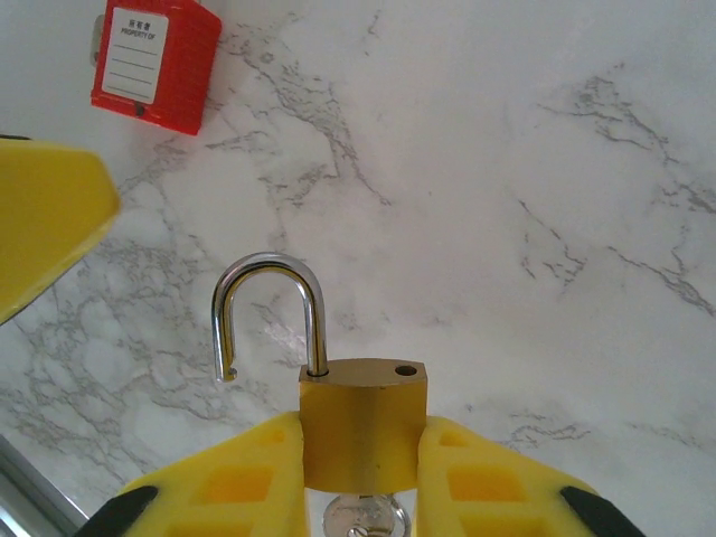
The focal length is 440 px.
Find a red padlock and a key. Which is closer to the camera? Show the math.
Red padlock: pixel (151, 62), depth ≈ 15.6 cm
Key: pixel (364, 521), depth ≈ 8.7 cm
Depths: 8.7 < 15.6
Closer to the camera: key
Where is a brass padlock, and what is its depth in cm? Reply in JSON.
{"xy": [360, 397], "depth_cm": 8.0}
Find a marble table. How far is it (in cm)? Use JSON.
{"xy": [537, 168], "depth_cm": 13.1}
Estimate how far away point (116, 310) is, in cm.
20.0
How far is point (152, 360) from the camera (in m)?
0.195
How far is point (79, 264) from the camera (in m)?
0.207
